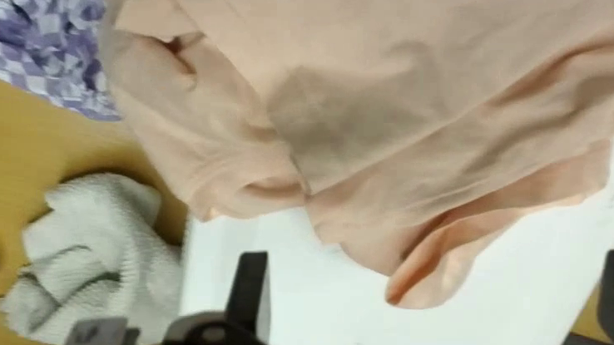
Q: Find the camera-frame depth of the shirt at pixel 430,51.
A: It's 0.303 metres away.
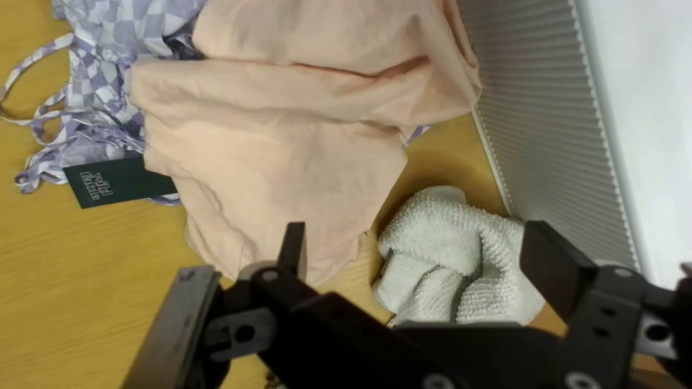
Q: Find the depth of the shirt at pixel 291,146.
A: It's 0.292 metres away.
